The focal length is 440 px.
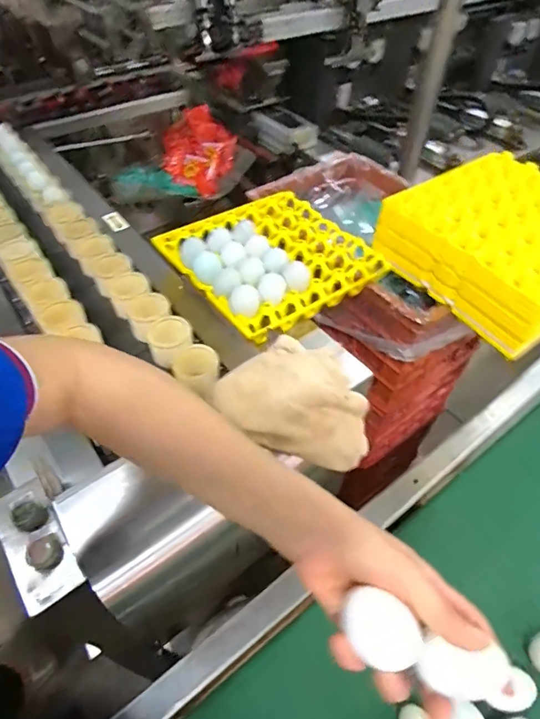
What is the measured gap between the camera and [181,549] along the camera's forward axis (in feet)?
1.495

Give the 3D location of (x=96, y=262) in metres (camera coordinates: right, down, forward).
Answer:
(-0.296, -0.165, 0.759)

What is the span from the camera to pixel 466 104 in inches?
65.13

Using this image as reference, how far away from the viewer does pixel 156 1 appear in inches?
55.29

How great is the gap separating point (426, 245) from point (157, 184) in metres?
1.356

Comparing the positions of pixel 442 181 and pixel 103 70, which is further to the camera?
pixel 103 70

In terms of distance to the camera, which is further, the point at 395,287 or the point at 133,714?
the point at 395,287

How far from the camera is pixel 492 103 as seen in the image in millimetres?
2107

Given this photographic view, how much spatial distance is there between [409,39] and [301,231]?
138.0cm

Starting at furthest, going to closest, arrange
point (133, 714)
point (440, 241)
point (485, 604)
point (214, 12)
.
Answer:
point (214, 12)
point (440, 241)
point (485, 604)
point (133, 714)

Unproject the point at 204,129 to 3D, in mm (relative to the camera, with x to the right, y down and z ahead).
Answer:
(-269, -948, 1831)

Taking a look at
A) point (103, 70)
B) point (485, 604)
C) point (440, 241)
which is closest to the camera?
point (485, 604)

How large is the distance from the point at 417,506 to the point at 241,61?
1.618m

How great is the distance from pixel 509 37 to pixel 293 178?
1611mm

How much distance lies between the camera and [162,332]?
0.638 metres

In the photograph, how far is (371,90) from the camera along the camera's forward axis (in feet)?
5.748

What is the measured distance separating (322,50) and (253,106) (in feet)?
1.075

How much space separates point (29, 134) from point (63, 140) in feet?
0.354

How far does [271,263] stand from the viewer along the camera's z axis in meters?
0.704

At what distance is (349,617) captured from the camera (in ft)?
0.925

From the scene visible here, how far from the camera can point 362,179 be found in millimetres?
1022

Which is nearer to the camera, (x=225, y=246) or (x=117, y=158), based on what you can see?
(x=225, y=246)

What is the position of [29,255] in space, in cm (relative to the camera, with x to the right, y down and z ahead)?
(-40.0, -17.3, 73.9)
